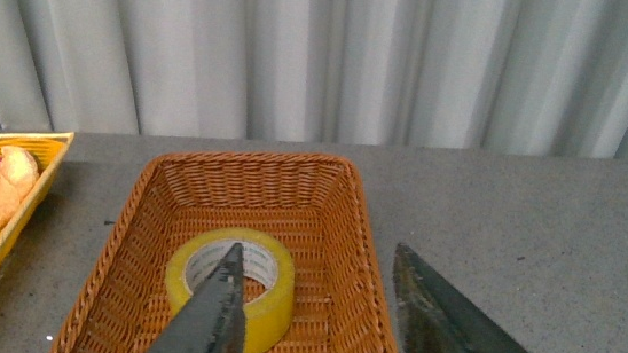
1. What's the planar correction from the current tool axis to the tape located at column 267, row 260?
13 millimeters to the left, 220 millimeters down
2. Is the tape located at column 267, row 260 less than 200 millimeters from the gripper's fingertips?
nope
